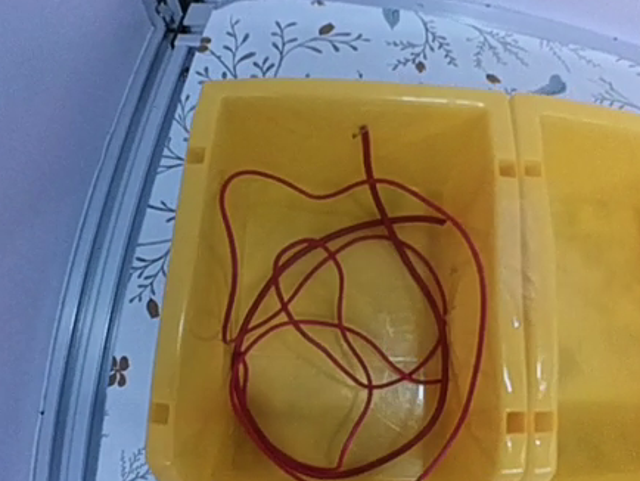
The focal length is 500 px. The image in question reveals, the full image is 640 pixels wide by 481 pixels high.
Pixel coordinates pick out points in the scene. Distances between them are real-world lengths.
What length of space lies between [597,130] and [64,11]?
27.3 centimetres

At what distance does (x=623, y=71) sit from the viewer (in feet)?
0.916

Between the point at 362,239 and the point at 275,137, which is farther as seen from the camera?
the point at 362,239

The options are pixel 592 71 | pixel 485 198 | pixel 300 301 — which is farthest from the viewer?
pixel 592 71

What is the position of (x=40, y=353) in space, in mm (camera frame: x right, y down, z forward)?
(-164, 64, 258)

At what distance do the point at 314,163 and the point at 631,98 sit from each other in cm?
21.8

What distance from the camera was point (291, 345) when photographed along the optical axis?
0.228 m

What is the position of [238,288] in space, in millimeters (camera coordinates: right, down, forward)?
(-38, 22, 229)

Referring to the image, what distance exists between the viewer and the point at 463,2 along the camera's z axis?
31.6 centimetres

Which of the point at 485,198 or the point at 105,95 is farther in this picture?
the point at 105,95

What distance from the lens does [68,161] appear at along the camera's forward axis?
27.2cm

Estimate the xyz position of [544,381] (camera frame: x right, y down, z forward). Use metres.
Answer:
(0.072, 0.045, 0.146)

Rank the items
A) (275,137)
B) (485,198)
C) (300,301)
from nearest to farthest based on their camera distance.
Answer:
1. (485,198)
2. (275,137)
3. (300,301)

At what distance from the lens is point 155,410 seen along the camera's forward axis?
0.148 metres

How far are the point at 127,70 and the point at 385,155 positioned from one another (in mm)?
216

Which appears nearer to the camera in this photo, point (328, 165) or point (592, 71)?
point (328, 165)

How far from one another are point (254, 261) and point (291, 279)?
2.0 cm

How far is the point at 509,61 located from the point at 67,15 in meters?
0.260

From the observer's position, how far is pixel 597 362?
22.1cm

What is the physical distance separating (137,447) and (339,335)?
11.3 centimetres

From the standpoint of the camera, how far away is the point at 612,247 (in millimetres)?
238

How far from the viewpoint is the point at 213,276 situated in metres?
0.180

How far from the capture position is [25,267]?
24.4 centimetres
